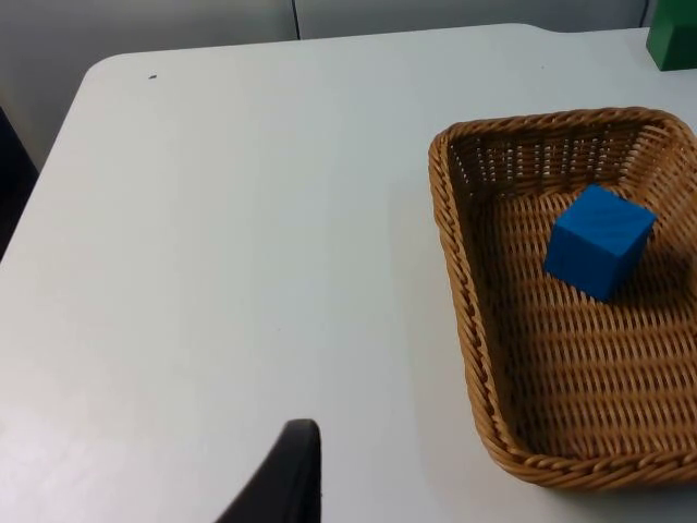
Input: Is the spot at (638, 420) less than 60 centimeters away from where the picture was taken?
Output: yep
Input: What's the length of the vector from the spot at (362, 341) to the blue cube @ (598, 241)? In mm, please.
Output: I get 174 millimeters.
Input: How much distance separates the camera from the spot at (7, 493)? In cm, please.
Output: Approximately 43.0 centimeters.
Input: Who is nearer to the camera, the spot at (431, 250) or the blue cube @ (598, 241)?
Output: That would be the blue cube @ (598, 241).
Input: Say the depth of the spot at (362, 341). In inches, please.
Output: Roughly 18.9 inches.
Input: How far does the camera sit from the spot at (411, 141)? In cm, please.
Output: 62.7 centimeters, roughly.
